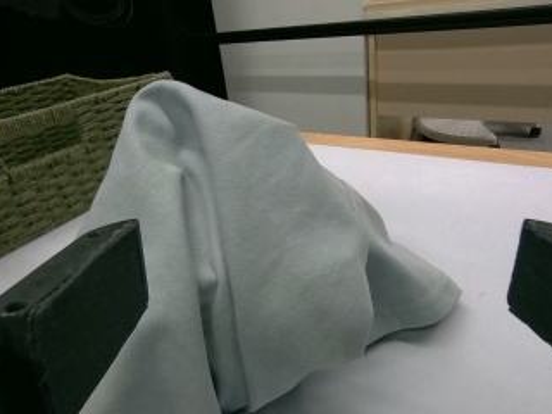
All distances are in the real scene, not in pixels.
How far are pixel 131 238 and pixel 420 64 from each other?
4.970 ft

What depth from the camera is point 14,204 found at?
0.383m

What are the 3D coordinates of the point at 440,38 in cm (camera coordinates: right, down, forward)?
(58.5, -59.6, 129.5)

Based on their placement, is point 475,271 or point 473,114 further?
point 473,114

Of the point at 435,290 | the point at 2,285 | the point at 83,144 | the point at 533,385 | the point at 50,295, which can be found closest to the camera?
the point at 50,295

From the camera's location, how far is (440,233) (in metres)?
0.309

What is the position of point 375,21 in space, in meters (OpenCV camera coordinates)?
(0.301, -0.560, 1.114)

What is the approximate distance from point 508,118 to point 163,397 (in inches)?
58.45

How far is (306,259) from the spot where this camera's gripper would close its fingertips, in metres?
0.061

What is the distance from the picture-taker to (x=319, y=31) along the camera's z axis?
1.211 metres

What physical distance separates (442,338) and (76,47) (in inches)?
59.36

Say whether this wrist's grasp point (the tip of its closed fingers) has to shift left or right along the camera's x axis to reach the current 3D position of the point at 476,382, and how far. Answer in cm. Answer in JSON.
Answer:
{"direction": "right", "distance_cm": 9.3}

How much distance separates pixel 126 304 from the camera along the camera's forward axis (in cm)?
8.6

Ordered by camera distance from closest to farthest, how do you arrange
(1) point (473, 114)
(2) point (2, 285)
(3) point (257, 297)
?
(3) point (257, 297) → (2) point (2, 285) → (1) point (473, 114)

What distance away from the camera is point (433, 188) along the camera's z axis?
0.375 metres

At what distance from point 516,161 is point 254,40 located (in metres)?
1.137

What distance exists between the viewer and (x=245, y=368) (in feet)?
0.539

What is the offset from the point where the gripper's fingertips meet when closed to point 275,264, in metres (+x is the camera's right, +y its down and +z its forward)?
(-0.014, 0.019, 0.055)

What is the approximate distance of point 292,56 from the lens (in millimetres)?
1614

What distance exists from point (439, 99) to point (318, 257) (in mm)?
1443

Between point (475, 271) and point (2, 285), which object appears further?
point (2, 285)

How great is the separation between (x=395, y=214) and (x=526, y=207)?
0.378 ft

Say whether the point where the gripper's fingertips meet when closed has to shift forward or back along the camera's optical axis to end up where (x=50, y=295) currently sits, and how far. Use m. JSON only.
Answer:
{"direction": "back", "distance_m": 0.049}

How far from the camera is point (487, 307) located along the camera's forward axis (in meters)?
0.234

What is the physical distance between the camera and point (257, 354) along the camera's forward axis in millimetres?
163

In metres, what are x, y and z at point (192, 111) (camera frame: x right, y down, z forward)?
(-0.039, -0.044, 0.176)
